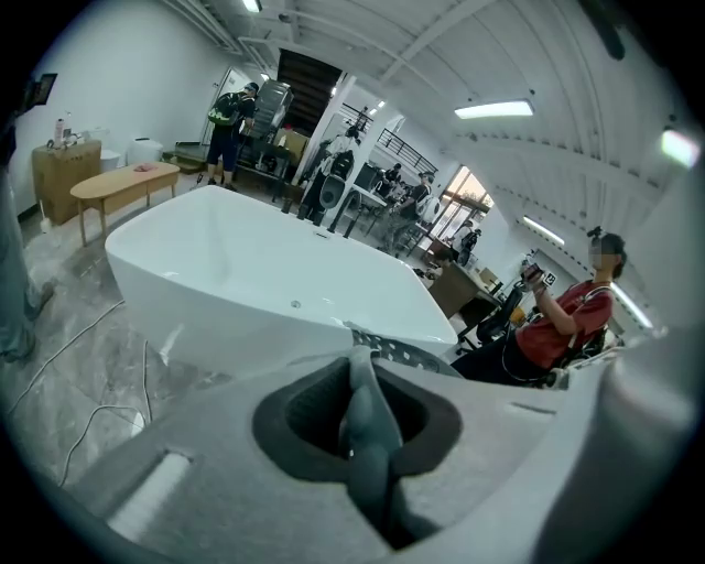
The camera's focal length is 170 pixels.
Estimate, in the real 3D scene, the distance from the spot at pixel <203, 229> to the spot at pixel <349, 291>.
0.94 m.
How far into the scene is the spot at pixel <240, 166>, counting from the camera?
2.02 m.
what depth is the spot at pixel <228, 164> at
1.69 m.
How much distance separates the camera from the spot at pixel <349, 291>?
1.13 m.
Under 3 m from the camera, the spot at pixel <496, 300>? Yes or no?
Yes.
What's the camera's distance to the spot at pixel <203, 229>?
0.66 m.
